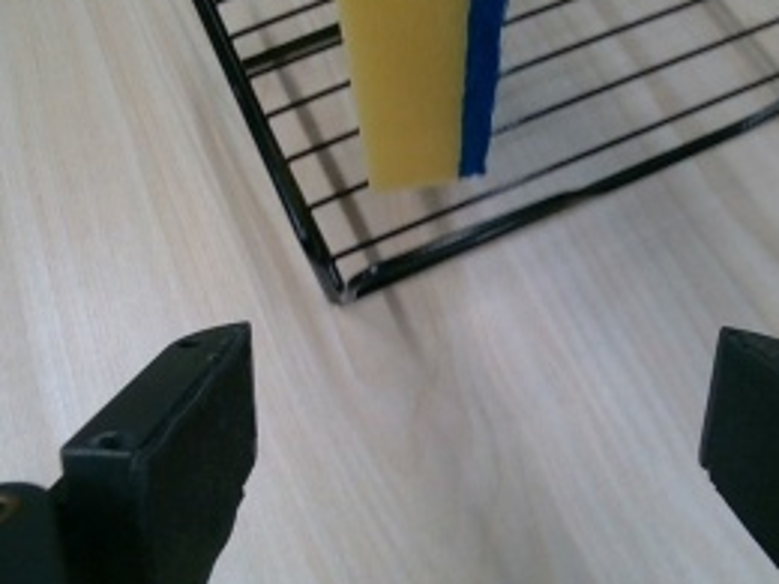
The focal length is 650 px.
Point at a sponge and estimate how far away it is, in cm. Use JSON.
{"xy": [417, 1], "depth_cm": 12.8}
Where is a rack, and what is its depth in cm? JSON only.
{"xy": [669, 49], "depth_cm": 24.4}
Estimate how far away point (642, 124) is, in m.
0.233
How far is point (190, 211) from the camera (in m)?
0.227
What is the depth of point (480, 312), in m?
0.210
